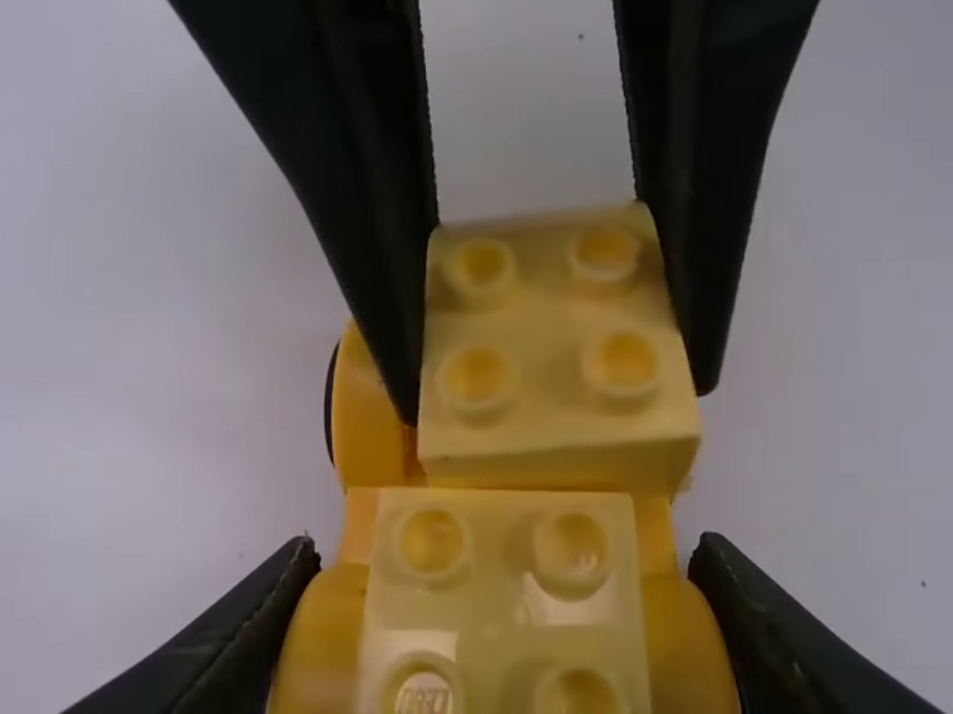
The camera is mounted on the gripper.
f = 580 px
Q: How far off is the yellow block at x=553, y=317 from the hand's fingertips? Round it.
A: 5 centimetres
